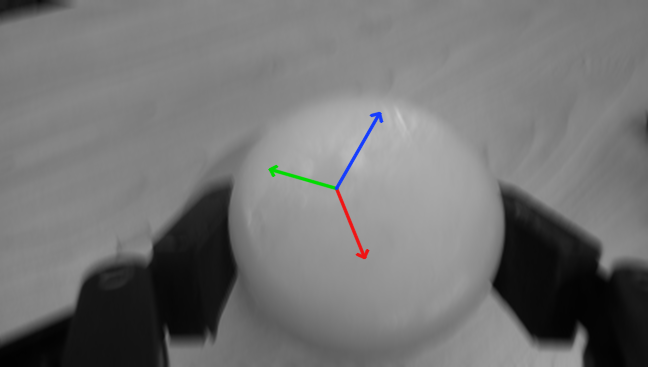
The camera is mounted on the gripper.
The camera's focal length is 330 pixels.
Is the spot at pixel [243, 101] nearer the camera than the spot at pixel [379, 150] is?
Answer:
No
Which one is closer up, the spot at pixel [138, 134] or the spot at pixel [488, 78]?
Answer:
spot at pixel [138, 134]
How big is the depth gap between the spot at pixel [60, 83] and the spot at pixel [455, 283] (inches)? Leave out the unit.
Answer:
7.8
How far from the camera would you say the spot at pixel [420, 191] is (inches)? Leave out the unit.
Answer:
2.9
